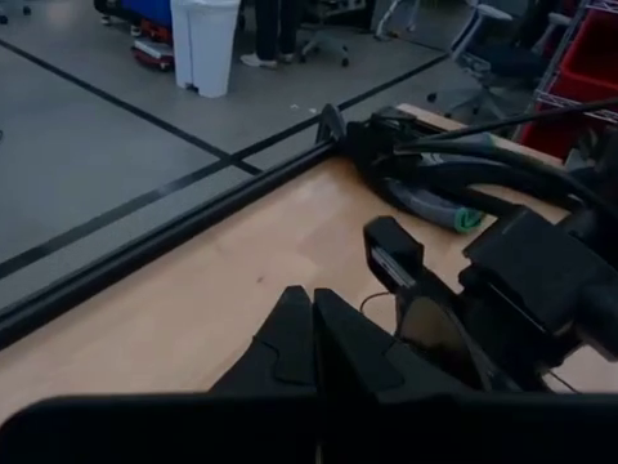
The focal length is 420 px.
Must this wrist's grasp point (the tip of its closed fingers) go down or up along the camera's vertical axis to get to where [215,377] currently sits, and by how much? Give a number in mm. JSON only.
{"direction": "down", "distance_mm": 90}

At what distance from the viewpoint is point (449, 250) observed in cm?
48.7

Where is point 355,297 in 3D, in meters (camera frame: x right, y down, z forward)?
(0.044, 0.062, 0.402)

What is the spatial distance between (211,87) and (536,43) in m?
2.200

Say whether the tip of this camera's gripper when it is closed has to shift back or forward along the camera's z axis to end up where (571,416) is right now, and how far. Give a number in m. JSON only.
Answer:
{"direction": "back", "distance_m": 0.072}

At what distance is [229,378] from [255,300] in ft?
1.048

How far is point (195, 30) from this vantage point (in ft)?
8.018

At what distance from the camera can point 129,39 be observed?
11.141ft

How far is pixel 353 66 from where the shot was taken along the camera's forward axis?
367.7 centimetres

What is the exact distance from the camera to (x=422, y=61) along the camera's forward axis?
4.162 meters

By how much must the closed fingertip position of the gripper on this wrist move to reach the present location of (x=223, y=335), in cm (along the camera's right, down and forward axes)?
(-7.3, 6.6, 23.1)

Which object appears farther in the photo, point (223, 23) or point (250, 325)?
point (223, 23)

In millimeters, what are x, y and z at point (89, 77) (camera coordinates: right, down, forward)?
(-1453, -1019, 2647)

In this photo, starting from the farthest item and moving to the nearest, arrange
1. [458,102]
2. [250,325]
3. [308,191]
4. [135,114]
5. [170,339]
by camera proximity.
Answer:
[458,102]
[135,114]
[308,191]
[250,325]
[170,339]

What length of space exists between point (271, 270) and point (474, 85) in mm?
3896

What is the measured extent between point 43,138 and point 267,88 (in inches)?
60.23

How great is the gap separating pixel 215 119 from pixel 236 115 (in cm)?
14.8

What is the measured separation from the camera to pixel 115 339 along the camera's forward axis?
1.043ft

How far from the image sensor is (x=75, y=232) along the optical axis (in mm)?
1499

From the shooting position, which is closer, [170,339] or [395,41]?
[170,339]

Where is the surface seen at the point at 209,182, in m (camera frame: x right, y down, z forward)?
(-0.465, -0.230, 1.909)

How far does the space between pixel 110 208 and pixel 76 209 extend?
0.127m

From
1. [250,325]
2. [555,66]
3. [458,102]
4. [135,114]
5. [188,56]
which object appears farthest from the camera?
[458,102]

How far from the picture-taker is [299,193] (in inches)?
20.82

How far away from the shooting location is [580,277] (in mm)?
191

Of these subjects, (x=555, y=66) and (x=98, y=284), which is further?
(x=555, y=66)

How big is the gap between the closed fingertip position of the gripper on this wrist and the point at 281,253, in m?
0.327
